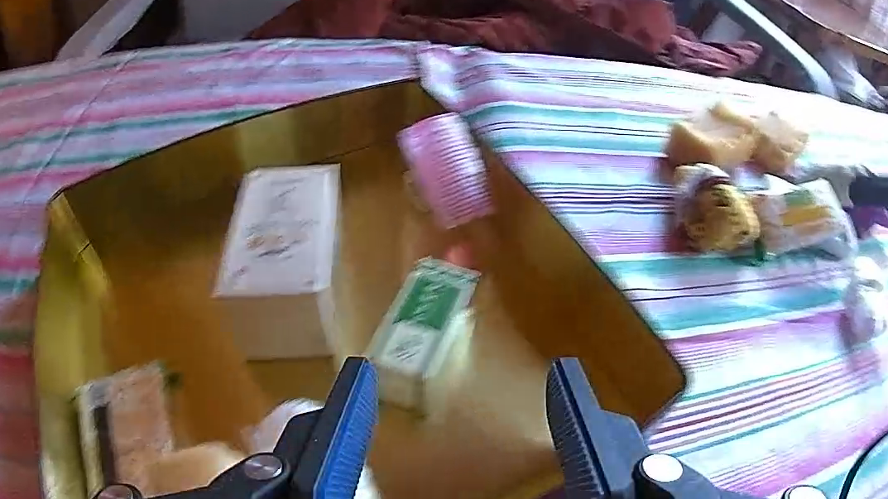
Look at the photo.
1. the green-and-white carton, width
3.4 centimeters
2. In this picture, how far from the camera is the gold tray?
24.6 centimeters
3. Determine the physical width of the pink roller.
4.2 centimeters
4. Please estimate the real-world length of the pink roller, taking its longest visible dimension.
6.4 centimeters
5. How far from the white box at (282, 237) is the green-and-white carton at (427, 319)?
8.1 centimeters
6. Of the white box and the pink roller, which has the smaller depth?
The white box
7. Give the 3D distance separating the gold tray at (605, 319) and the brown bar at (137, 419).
23.4 centimeters
